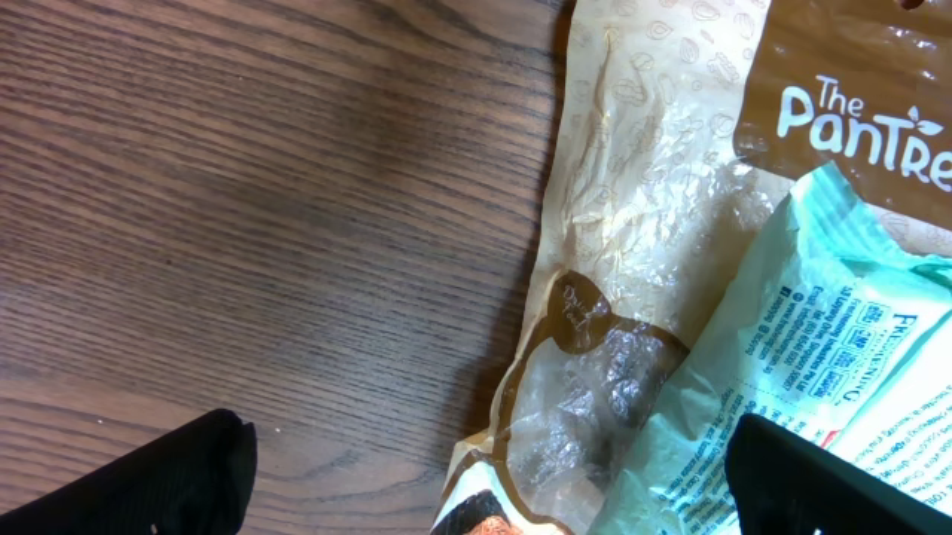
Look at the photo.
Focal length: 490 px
Query: Left/right offset of the green packet seen at (830, 318) with respect to the end effector in centimeters?
Result: right 6.6 centimetres
Query: image from the wrist: is it up or down to get on the green packet seen at (830, 318)
Result: up
